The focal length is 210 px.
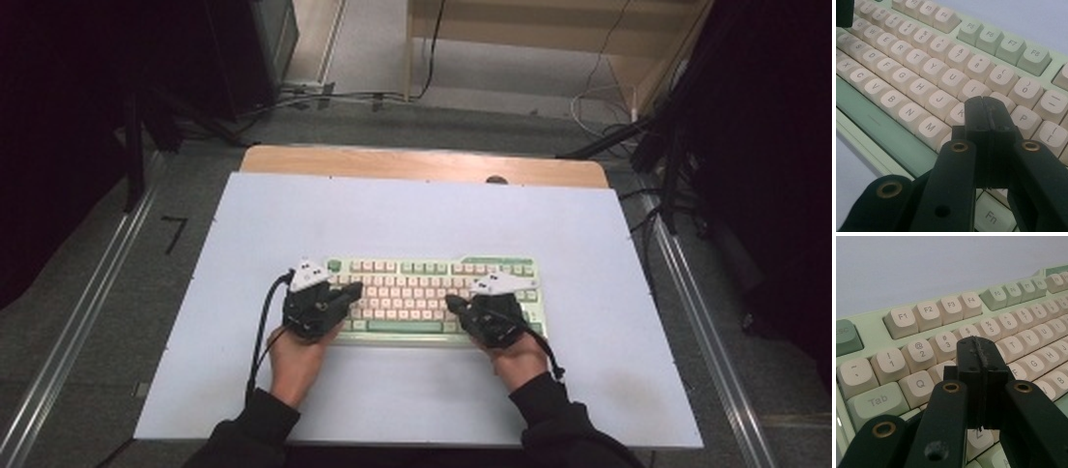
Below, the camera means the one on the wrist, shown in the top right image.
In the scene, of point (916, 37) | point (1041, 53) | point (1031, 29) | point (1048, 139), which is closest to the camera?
point (1048, 139)

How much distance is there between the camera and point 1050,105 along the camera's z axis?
0.122m

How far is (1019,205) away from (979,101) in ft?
0.149

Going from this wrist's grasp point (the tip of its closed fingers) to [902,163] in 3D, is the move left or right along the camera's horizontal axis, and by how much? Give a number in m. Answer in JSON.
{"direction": "left", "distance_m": 0.047}

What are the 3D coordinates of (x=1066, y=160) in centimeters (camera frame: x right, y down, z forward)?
(6.2, 2.4, 11.0)

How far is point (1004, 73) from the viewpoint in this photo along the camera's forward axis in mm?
139

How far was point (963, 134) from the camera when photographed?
0.280 feet

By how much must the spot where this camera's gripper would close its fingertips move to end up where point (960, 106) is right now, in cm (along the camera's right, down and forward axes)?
(-1.2, -1.2, 2.5)

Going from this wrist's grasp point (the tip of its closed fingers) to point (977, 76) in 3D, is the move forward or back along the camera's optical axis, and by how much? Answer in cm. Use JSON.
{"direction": "forward", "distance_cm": 3.5}

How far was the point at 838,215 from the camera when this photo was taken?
141 mm

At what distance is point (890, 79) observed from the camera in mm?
161

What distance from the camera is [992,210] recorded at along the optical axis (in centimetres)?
10.3

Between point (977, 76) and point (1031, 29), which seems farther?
point (1031, 29)

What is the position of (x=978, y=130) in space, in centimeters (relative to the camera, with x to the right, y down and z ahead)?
(1.0, 0.5, 7.6)

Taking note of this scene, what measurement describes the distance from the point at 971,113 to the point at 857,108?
9.7 centimetres

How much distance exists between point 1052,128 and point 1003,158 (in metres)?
0.058

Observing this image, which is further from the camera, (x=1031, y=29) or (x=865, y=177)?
(x=1031, y=29)

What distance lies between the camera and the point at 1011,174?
2.97 inches

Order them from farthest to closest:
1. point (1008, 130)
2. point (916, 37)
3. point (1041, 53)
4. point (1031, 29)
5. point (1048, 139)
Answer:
point (1031, 29) > point (916, 37) > point (1041, 53) > point (1048, 139) > point (1008, 130)

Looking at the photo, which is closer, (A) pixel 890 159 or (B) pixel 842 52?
(A) pixel 890 159

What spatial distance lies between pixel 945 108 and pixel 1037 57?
71 millimetres

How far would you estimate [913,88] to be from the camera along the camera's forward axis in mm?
149

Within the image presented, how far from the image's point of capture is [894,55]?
0.173 meters

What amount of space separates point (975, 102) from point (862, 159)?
10.7 cm

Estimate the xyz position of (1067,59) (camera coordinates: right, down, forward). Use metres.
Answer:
(0.083, -0.041, 0.144)

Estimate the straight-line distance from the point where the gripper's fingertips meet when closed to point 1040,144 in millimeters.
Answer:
43
